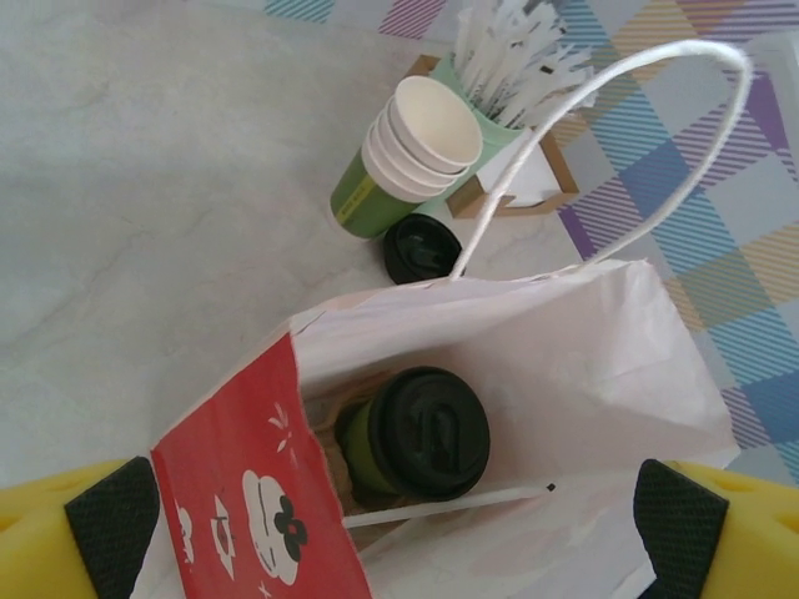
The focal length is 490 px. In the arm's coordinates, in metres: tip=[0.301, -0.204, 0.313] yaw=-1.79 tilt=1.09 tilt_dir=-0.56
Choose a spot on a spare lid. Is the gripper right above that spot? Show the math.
Spare lid: pixel (421, 247)
Where the gripper would land: (145, 557)
Gap right in the picture ≈ 0.202 m
Gap up in the picture ≈ 0.299 m
Picture right, in the arm's axes = (cos(yaw), sin(yaw)) = (cos(-1.79), sin(-1.79)) = (-0.217, -0.976)
Picture up, in the arm's axes = (-sin(yaw), cos(yaw)) = (0.976, -0.217)
Move = gap right × picture right + gap up × picture up = 0.202 × (-0.217, -0.976) + 0.299 × (0.976, -0.217) = (0.248, -0.262) m
Target = tip + move = (0.301, -0.204) + (0.248, -0.262) = (0.549, -0.466) m
Distance to move = √(0.248² + (-0.262)²) = 0.361 m
Lined up (within 0.02 m)? 0.361 ≥ 0.02, so no
